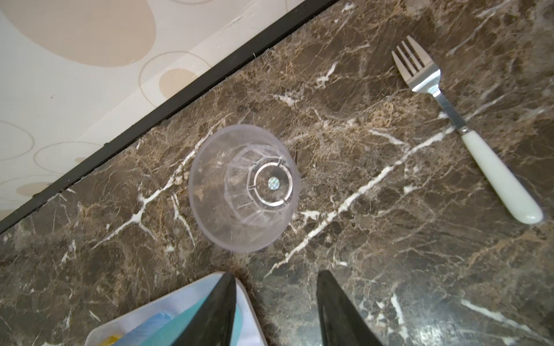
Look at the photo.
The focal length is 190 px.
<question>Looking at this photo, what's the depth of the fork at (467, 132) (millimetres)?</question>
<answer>It's 170 millimetres away.</answer>
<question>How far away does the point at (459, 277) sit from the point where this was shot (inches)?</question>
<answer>Looks like 6.9 inches.</answer>
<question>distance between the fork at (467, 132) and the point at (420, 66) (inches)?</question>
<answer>~2.7 inches</answer>
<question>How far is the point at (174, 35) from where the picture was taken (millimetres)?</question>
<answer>Approximately 218 millimetres.</answer>
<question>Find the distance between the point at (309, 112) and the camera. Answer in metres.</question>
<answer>0.215 metres from the camera.</answer>
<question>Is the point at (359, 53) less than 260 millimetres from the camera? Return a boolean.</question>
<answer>True</answer>
